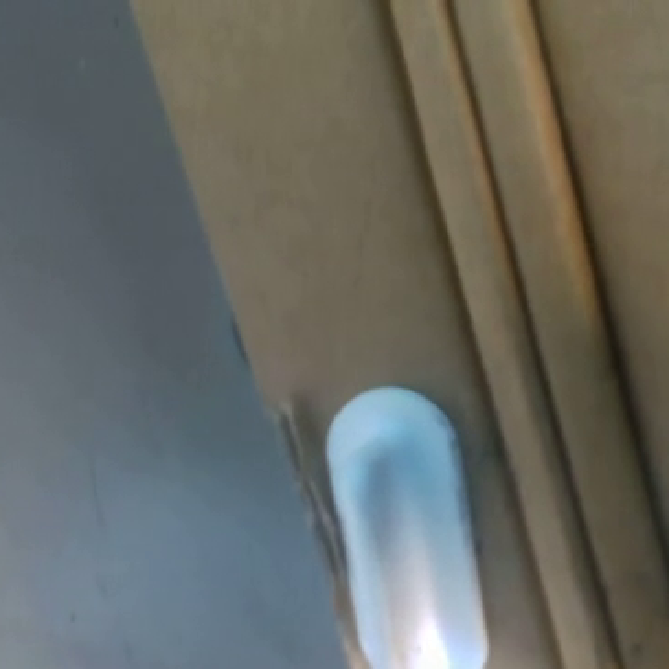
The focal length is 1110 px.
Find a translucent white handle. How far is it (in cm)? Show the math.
Location: (394, 460)
Edge pixels: (347, 555), (472, 533)
Size in pixels = √((472 - 347)² + (555 - 533)²) = 127 px
Real size ≈ 1.5 cm
Depth = focal length · real size / size in pixels = 1110 · 1.5 / 127 = 13.1 cm
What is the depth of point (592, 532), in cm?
12.1
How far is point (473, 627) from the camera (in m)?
0.128
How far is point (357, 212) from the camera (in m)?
0.117
